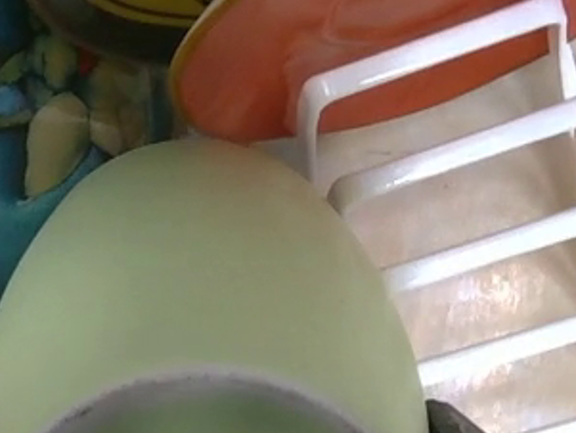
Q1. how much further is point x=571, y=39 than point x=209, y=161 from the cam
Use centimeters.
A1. 6.0 cm

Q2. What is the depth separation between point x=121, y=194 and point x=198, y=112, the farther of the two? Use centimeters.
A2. 3.5 cm

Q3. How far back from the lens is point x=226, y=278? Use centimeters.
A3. 11.2 cm

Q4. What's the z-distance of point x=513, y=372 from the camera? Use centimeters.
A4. 24.3 cm

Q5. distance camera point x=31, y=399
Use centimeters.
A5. 10.1 cm

